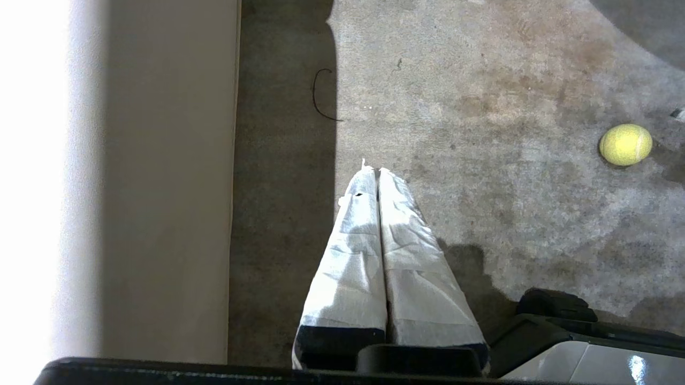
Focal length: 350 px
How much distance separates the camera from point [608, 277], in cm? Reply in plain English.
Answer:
About 59.9 centimetres from the camera.
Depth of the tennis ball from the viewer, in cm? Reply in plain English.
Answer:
54.5 centimetres, roughly.
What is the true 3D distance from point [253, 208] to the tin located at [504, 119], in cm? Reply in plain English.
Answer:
I can't find the tin in this picture.
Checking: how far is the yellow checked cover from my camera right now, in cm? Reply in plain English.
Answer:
I can't see the yellow checked cover here.
